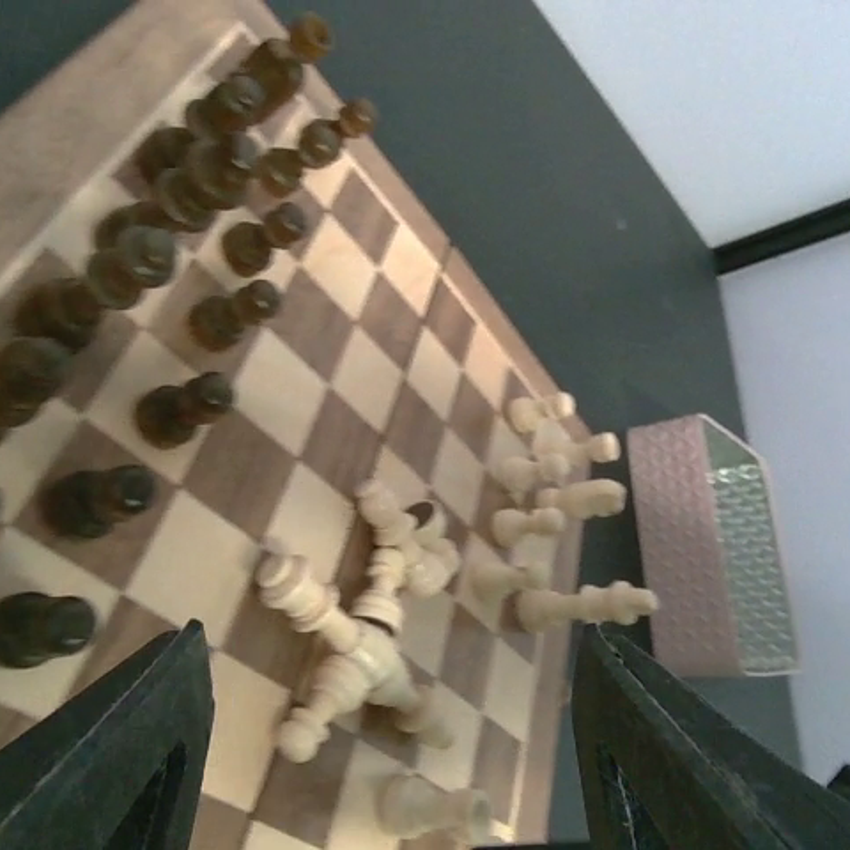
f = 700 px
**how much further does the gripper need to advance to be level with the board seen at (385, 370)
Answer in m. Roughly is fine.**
0.17

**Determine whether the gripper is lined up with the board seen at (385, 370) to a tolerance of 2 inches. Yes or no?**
Yes.

